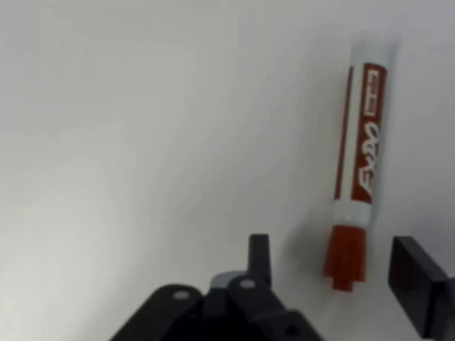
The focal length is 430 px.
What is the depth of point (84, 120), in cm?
20.5
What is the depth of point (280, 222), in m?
0.20
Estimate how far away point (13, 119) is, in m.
0.20
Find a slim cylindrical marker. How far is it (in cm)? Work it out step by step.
Position in the image: (366, 79)
Endpoints: (342, 290), (374, 36)
Size in pixels = √((374 − 342)² + (290 − 36)²) = 256 px
Real size ≈ 12.5 cm
Depth = focal length × real size ÷ size in pixels = 430 × 12.5 ÷ 256 = 21.0 cm
